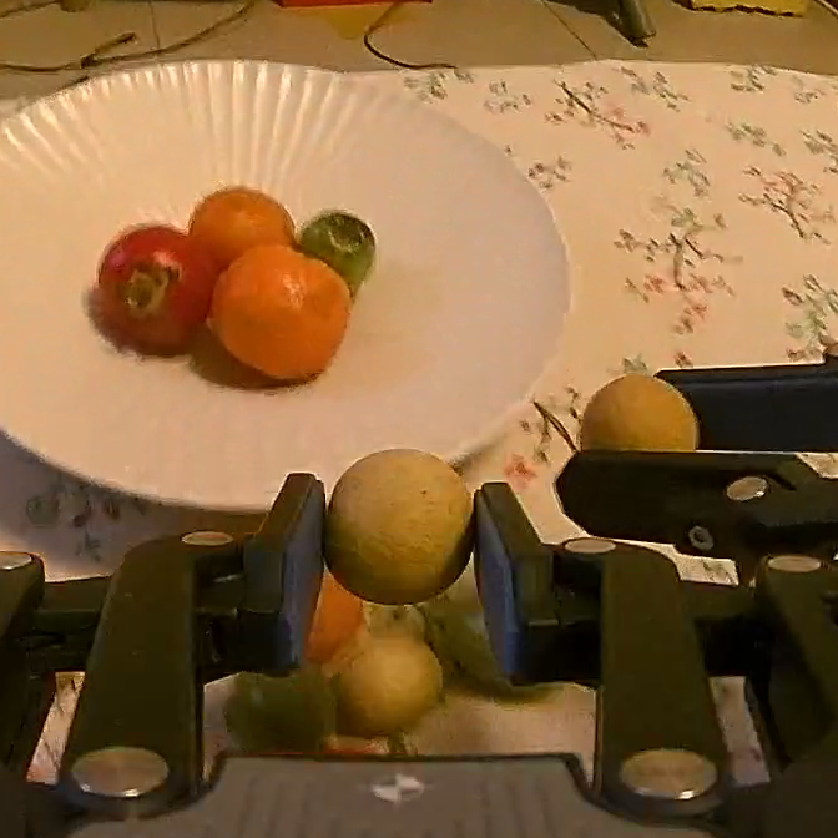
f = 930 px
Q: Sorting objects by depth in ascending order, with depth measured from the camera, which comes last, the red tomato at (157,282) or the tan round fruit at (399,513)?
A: the red tomato
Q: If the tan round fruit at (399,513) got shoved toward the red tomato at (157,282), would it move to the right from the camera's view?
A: no
